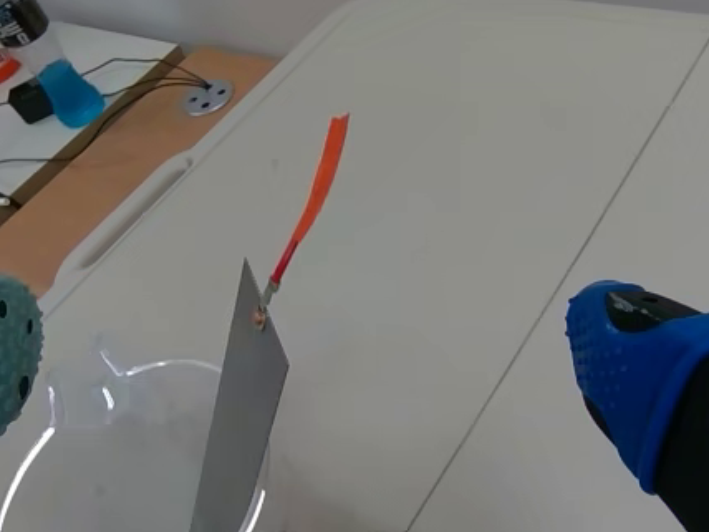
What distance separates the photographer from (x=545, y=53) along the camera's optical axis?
415 mm

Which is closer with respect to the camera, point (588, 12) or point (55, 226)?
point (588, 12)

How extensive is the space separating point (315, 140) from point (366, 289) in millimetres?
130

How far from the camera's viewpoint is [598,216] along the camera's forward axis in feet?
1.066

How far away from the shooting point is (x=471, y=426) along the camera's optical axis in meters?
0.274

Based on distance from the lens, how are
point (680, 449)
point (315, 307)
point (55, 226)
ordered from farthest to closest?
point (55, 226), point (315, 307), point (680, 449)

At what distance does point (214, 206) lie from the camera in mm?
408

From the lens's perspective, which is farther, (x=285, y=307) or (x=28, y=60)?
(x=28, y=60)

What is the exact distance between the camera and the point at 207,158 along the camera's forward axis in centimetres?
43.8

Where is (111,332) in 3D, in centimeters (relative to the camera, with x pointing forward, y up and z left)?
(36.5, -3.7, 13.6)

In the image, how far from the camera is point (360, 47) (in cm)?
47.5

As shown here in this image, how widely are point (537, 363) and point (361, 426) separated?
0.272ft

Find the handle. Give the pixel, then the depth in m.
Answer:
(317, 199), 0.374 m

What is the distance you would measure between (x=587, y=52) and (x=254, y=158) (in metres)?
0.221

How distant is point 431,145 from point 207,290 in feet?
0.515

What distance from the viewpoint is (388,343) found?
31.3 centimetres

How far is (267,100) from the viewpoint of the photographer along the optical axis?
46.1 cm

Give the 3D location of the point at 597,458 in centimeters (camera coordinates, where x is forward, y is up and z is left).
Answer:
(25.2, -7.6, -9.6)
